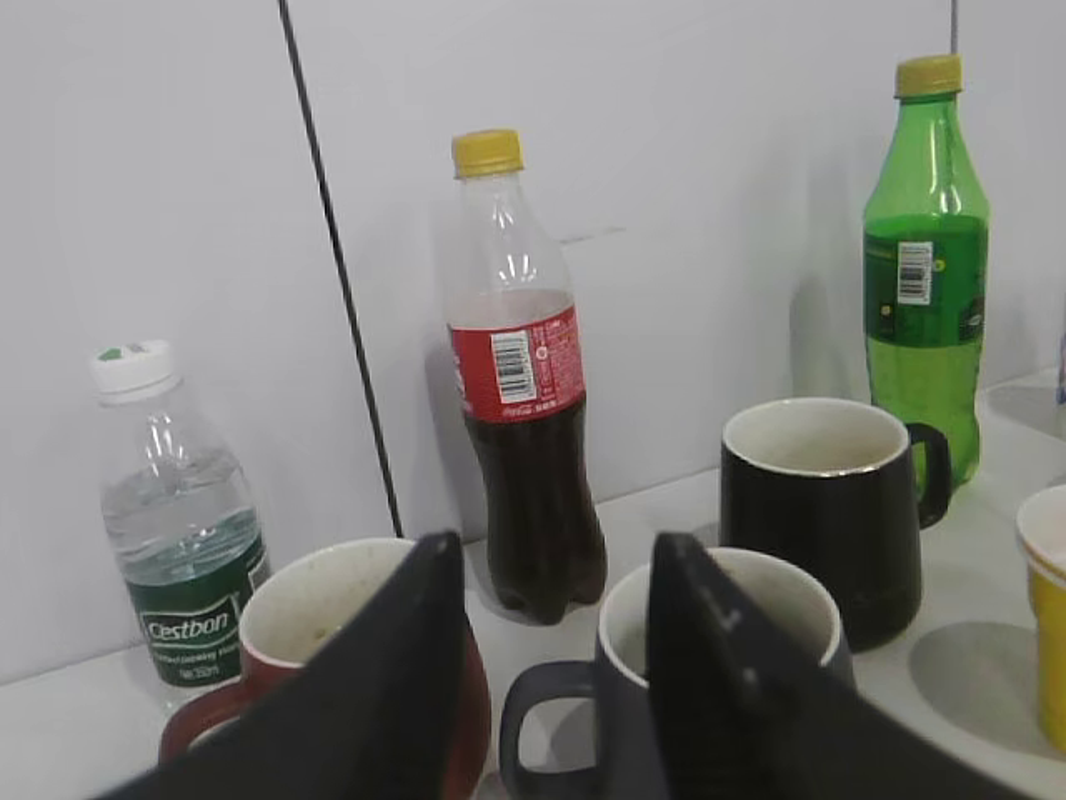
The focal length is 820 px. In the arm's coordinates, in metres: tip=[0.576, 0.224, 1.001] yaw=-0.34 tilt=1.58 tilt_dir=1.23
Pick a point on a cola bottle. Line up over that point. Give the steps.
Cola bottle: at (525, 400)
Going straight down, the gripper lands: below the picture
Gap right in the picture ≈ -0.019 m
Gap up in the picture ≈ 0.246 m
Picture right, in the arm's axes = (cos(yaw), sin(yaw)) = (cos(-0.34), sin(-0.34)) = (0.943, -0.333)
Picture up, in the arm's axes = (-sin(yaw), cos(yaw)) = (0.333, 0.943)
Move = gap right * picture right + gap up * picture up = -0.019 * (0.943, -0.333) + 0.246 * (0.333, 0.943) = (0.064, 0.238) m
Goal = tip + move = (0.576, 0.224) + (0.064, 0.238) = (0.640, 0.462) m
Distance to move = sqrt(0.064^2 + 0.238^2) = 0.246 m
Lined up before the move (within 0.02 m)? 0.246 >= 0.02, so no
